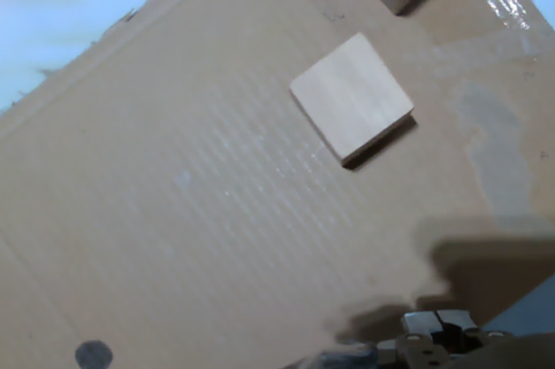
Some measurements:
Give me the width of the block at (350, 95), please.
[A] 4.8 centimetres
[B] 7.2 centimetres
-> [A]
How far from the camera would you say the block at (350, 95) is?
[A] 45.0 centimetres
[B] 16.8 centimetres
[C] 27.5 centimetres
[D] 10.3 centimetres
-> [C]
